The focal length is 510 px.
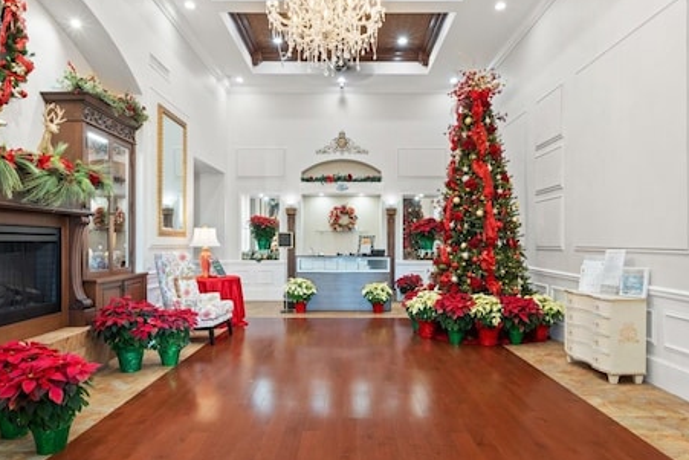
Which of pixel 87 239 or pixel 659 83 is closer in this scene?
pixel 659 83

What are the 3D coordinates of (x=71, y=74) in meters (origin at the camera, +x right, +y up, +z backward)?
(-2.69, 1.52, -5.13)

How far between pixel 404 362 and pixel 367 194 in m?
6.14

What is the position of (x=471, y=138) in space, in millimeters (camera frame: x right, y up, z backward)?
(1635, 1173, -6648)

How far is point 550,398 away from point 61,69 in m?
5.76

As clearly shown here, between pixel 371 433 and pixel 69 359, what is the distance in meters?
1.91

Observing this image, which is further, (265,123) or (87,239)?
(265,123)

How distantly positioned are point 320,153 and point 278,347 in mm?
5736

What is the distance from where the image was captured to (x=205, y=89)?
928 centimetres

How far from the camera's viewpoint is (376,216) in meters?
11.2

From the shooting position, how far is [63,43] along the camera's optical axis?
18.4 ft

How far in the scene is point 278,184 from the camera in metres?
10.9

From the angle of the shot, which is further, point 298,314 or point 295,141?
point 295,141

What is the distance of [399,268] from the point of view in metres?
10.7

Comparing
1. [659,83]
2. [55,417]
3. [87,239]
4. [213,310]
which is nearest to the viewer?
[55,417]

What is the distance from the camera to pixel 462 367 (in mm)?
5051

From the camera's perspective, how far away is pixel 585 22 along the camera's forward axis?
570 cm

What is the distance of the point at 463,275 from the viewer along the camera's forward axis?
6580 mm

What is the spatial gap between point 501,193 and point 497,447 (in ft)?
13.7

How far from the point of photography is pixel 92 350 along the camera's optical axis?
4816 millimetres

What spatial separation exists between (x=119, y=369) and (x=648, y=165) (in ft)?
17.2

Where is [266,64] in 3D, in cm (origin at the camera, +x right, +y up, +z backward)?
(-149, 315, -999)

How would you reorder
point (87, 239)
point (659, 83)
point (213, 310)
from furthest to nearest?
point (213, 310) > point (87, 239) > point (659, 83)
